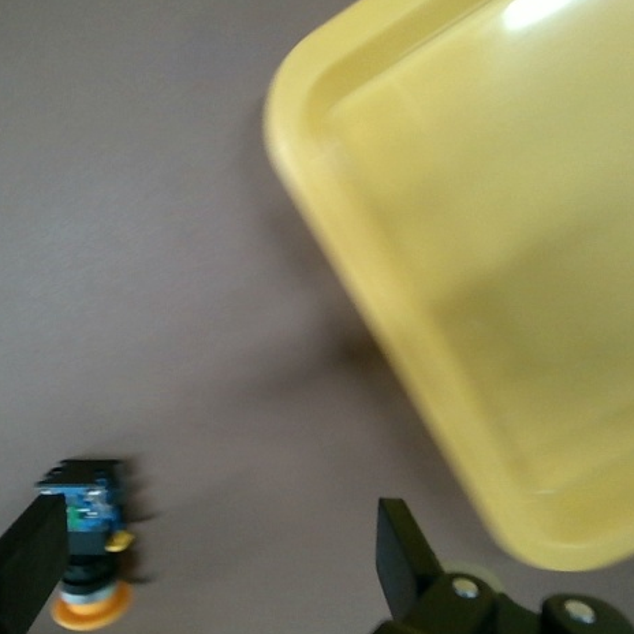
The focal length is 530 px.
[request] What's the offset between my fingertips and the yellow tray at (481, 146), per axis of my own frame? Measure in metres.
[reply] right 0.109 m; up 0.126 m; forward 0.084 m
